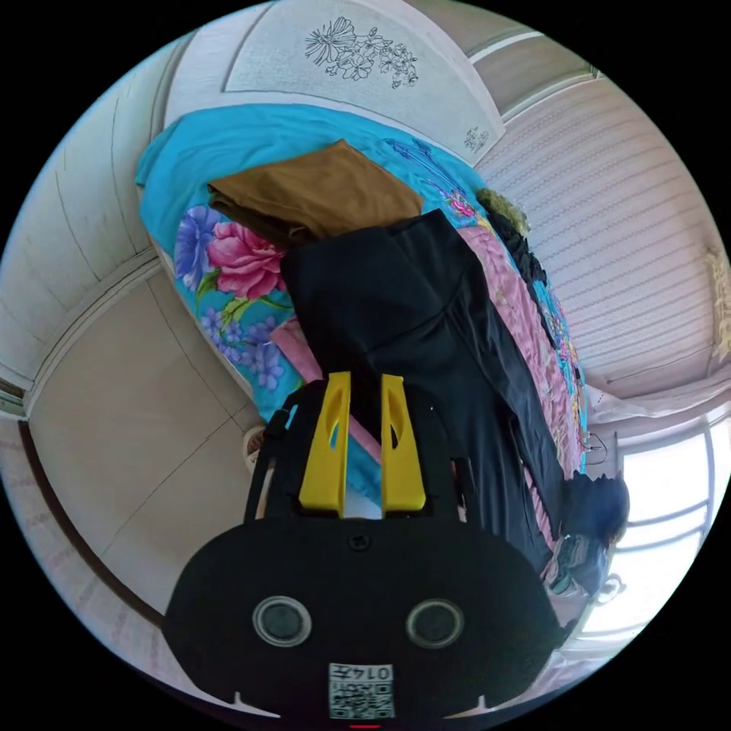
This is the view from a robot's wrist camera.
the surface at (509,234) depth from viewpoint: 78.4 centimetres
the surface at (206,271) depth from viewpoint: 19.9 centimetres
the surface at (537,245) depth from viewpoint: 137.0 centimetres
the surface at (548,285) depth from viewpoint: 135.4 centimetres
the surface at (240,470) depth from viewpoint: 62.8 centimetres
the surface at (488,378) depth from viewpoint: 30.6 centimetres
